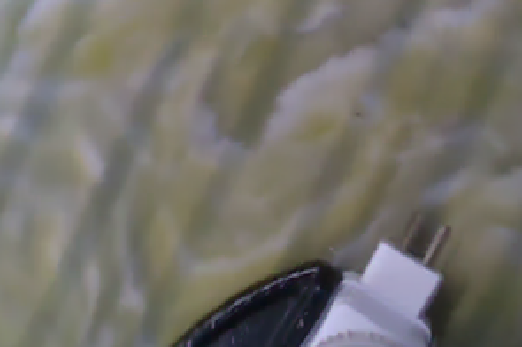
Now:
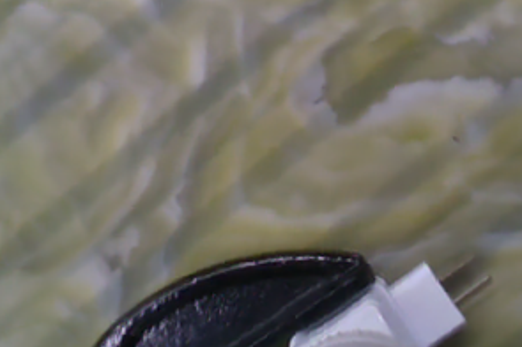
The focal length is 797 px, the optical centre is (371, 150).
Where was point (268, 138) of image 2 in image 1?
[186, 194]
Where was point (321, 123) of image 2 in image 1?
[229, 156]
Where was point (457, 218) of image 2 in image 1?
[391, 186]
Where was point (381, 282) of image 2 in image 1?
[350, 276]
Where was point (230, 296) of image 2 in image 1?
out of view
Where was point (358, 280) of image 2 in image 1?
[324, 285]
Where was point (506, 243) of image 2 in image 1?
[450, 188]
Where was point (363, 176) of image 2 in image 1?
[288, 187]
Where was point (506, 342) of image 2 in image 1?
[492, 278]
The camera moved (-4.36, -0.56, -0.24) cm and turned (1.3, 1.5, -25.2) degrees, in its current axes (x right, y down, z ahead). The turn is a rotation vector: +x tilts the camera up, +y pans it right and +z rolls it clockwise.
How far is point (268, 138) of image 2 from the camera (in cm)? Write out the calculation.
Match in image 1: (186, 194)
Lens distortion: small
Corrected for the turn = (186, 194) rotated by (-1.3, -1.5, 25.2) degrees = (159, 124)
Parallax in x = 159 − 268 = -109 px
Pixels from centre = 159 − 371 = -212 px
Depth = (focal length × move right − pixels from centre × move ahead) / parallax = (797 × (-4.36) − (-212) × (-0.24)) / (-109) = (-3474.92 − 50.88) / (-109) = -3525.8 / (-109) = 32.3 cm
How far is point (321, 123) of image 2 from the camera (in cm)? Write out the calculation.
Match in image 1: (229, 156)
Lens distortion: small
Corrected for the turn = (229, 156) rotated by (-1.3, -1.5, 25.2) degrees = (215, 108)
Parallax in x = 215 − 321 = -106 px
Pixels from centre = 215 − 371 = -156 px
Depth = (focal length × move right − pixels from centre × move ahead) / parallax = (797 × (-4.36) − (-156) × (-0.24)) / (-106) = (-3474.92 − 37.44) / (-106) = -3512.36 / (-106) = 33.1 cm
